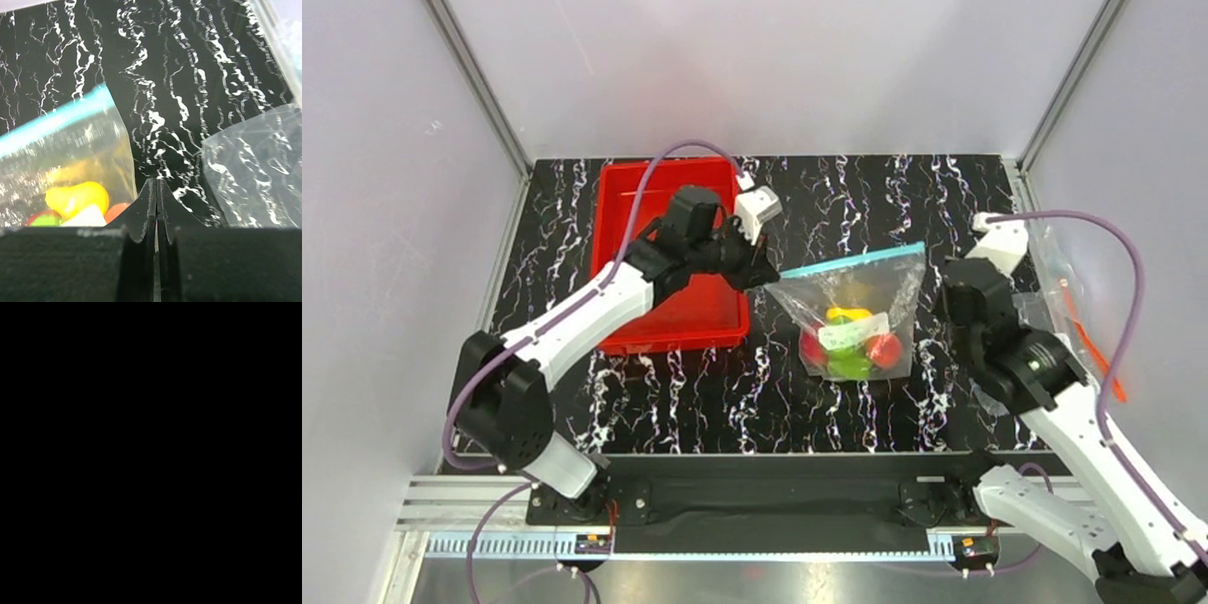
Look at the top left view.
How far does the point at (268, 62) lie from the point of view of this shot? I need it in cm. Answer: 47.1 centimeters.
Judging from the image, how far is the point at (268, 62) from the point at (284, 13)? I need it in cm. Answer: 13.3 centimeters.
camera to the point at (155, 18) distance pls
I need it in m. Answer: 0.528 meters.
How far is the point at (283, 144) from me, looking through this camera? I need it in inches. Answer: 16.3 inches.
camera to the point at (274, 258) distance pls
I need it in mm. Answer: 31 millimeters.
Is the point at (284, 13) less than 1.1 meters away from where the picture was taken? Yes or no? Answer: Yes.
